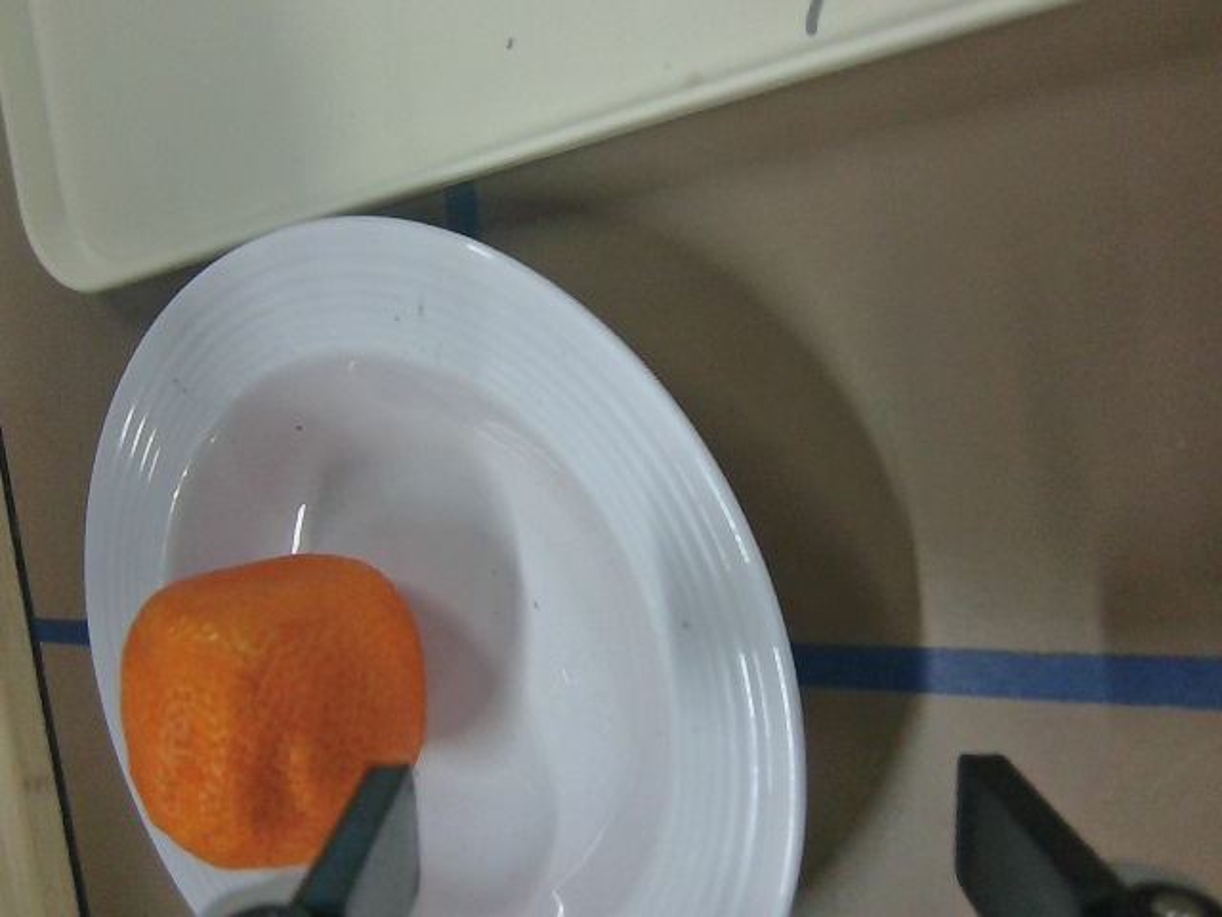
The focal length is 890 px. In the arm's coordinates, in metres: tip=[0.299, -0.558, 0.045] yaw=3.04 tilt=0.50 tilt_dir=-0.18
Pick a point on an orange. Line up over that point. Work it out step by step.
Orange: pixel (273, 673)
Spot straight below the gripper: (724, 738)
Error right in the image ~ -0.087 m
Error up in the image ~ 0.011 m
Image right, in the arm's axes = (cos(yaw), sin(yaw)) = (cos(3.04), sin(3.04)) = (-0.995, 0.101)
Image up, in the arm's axes = (-sin(yaw), cos(yaw)) = (-0.101, -0.995)
Move = error right * image right + error up * image up = -0.087 * (-0.995, 0.101) + 0.011 * (-0.101, -0.995) = (0.085, -0.020) m
Goal = tip + move = (0.299, -0.558) + (0.085, -0.020) = (0.384, -0.578) m
Distance to move = sqrt(0.085**2 + (-0.020)**2) = 0.087 m
Lined up before moving (within 0.02 m)? 0.087 >= 0.02, so no
